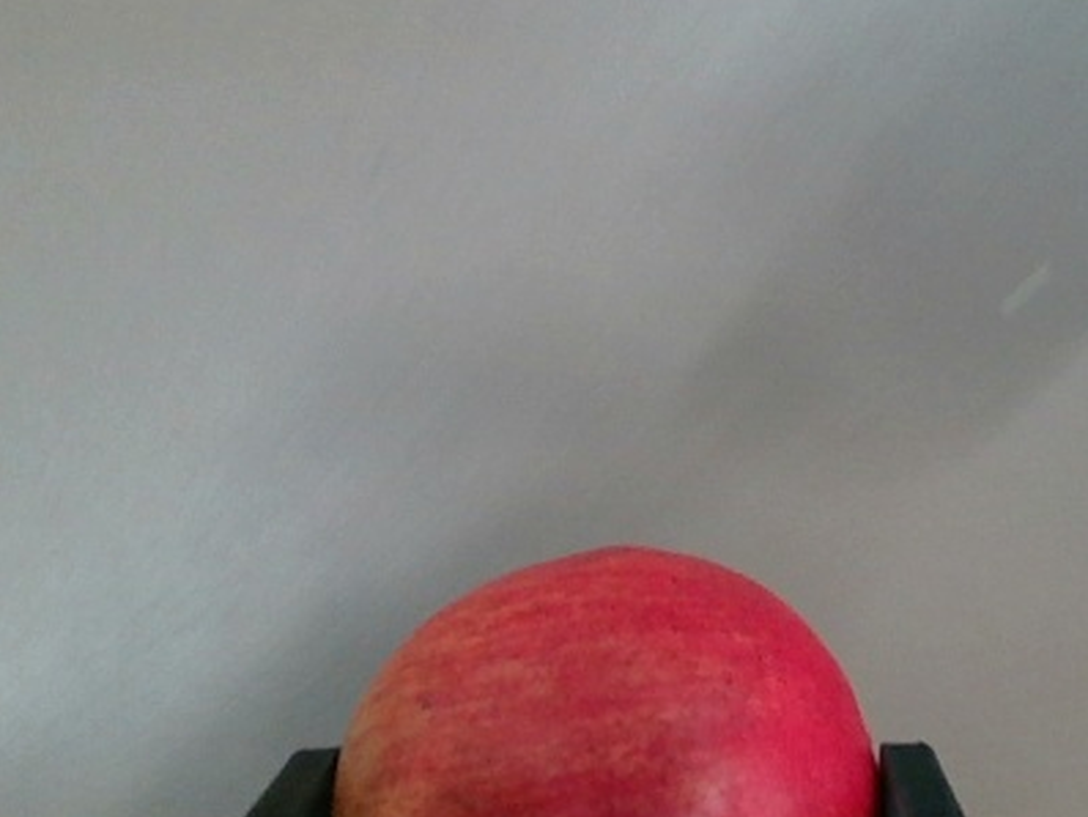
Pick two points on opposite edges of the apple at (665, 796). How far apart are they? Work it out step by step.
True size ≈ 7.1 cm
Edge pixels: (335, 796), (875, 796)
Apparent size = 875 - 335 = 540 px
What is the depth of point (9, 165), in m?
0.27
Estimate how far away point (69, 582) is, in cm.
28.8
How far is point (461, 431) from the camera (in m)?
0.28
